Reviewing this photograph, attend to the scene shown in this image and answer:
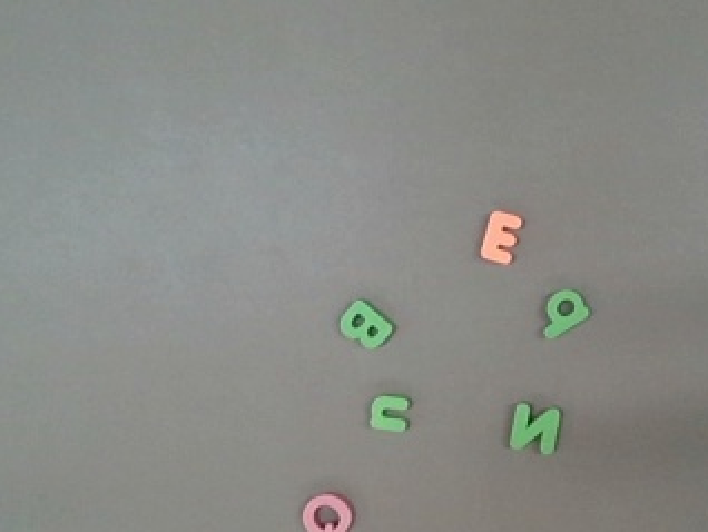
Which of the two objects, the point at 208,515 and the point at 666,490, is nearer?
the point at 666,490

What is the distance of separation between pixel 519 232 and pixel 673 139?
0.115 metres

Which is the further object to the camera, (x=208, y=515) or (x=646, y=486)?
(x=208, y=515)

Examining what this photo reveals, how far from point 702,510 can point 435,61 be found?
34.7 centimetres

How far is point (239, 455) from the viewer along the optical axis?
59.1 centimetres

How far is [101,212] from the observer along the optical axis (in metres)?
0.597

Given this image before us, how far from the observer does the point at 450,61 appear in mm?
563

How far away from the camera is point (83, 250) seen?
0.600 meters

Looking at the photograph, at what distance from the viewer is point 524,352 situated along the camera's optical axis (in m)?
0.563

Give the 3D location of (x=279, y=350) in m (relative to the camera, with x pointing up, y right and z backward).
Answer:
(-0.057, -0.049, -0.585)

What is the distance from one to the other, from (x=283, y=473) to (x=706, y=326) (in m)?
0.301

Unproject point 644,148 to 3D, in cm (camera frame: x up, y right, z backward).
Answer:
(7.6, 18.7, -54.8)

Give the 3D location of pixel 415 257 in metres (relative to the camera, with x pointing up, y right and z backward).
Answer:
(0.005, 0.041, -0.571)

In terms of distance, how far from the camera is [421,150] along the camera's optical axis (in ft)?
1.863

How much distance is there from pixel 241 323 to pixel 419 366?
122 millimetres

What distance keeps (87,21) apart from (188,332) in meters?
0.208

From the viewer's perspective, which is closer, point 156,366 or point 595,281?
point 595,281

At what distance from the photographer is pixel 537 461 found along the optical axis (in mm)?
564

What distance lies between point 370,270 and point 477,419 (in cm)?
12.2

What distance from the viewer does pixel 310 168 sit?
22.75 inches

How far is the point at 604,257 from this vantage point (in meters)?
0.554
